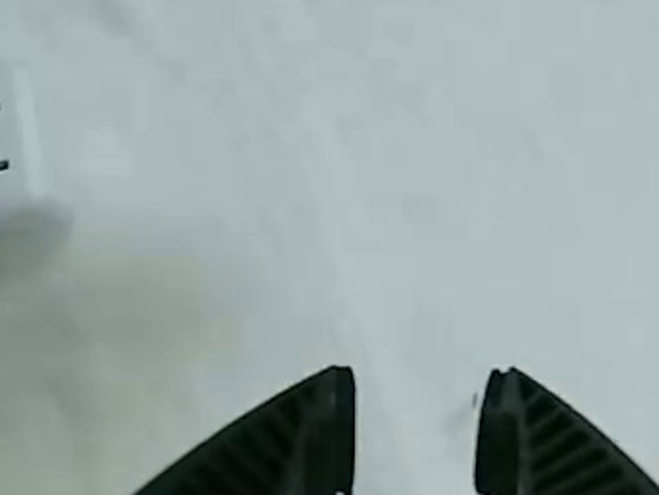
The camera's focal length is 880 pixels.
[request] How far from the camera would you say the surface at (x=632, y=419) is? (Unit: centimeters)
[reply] 20.4 cm or so.
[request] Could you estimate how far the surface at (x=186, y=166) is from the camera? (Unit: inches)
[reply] 7.9 in, roughly.
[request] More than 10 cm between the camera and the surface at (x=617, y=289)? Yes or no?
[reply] Yes
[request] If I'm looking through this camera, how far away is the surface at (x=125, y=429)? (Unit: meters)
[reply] Close to 0.202 m.
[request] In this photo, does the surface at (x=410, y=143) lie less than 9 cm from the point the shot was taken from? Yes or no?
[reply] No
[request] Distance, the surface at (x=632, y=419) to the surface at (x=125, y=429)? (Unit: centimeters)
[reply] approx 11.8 cm
